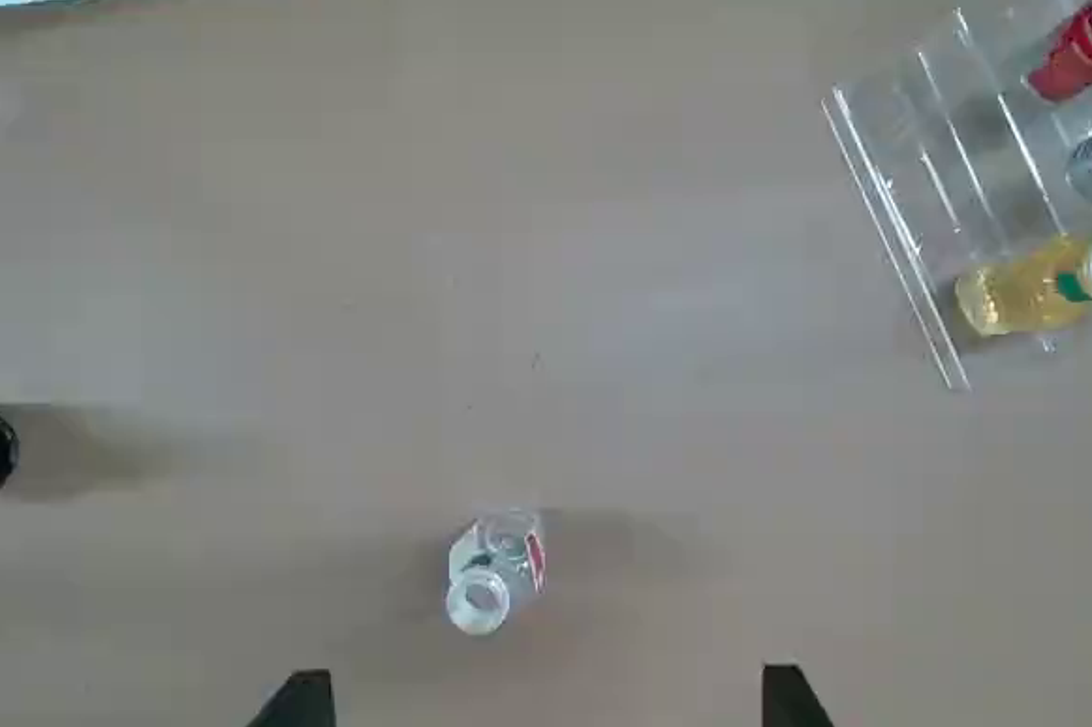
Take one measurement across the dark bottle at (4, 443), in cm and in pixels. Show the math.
True size ≈ 5.9 cm
Endpoints: (4, 419), (4, 483)
Apparent size = 483 − 419 = 64 px
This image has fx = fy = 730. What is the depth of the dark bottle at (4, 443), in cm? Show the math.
Distance = focal length × true size ÷ apparent size = 730 × 5.9 ÷ 64 = 67.3 cm
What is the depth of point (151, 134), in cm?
66.3
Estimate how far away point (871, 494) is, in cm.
66.4
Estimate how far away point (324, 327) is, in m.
0.667
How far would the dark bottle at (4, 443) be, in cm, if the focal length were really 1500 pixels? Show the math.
Distance = focal length × true size ÷ apparent size = 1500 × 5.9 ÷ 64 = 138.3 cm
